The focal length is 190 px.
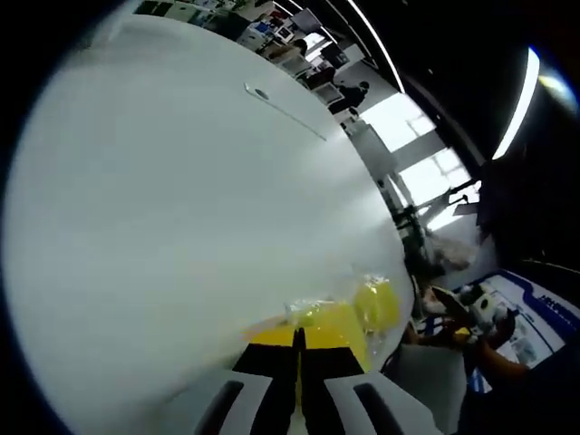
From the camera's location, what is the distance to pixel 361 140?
1.349 meters

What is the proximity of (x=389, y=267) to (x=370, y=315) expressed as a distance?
27.2cm

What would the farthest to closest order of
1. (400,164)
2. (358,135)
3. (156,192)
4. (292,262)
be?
(400,164), (358,135), (292,262), (156,192)

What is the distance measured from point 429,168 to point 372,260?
15.549 feet

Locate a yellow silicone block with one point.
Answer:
[337,323]

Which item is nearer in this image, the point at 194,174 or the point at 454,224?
the point at 194,174

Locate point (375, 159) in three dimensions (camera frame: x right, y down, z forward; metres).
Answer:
(0.622, -0.641, 1.409)

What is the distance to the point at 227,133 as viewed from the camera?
201 mm

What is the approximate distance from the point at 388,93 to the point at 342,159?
5750mm

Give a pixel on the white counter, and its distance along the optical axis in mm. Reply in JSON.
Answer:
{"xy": [181, 227], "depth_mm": 122}

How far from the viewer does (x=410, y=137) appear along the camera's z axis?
12.618 feet

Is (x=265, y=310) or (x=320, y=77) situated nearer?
(x=265, y=310)

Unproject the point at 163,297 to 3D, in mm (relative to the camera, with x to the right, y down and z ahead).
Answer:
(-86, 38, 93)

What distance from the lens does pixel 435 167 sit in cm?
355.8

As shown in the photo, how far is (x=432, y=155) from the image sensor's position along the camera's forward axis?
356.2 centimetres

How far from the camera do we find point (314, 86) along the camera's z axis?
2249 mm

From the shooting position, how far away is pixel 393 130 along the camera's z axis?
4.080m

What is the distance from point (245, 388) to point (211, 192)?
151 mm

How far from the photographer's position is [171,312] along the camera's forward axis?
0.093 meters
